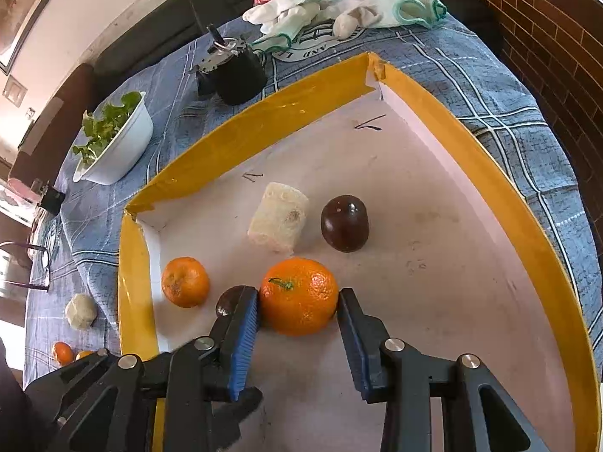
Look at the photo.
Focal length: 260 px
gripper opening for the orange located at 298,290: 0.035 metres
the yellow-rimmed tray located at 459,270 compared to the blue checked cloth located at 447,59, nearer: the yellow-rimmed tray
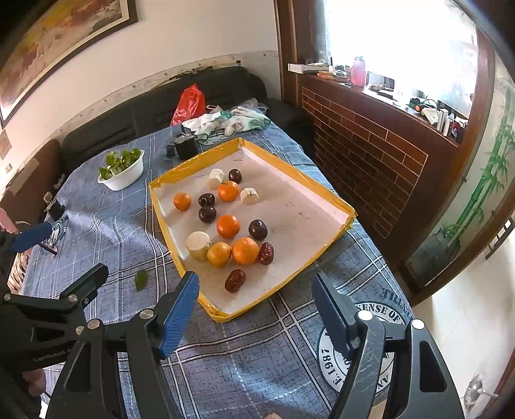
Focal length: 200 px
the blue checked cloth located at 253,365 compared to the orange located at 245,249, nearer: the blue checked cloth
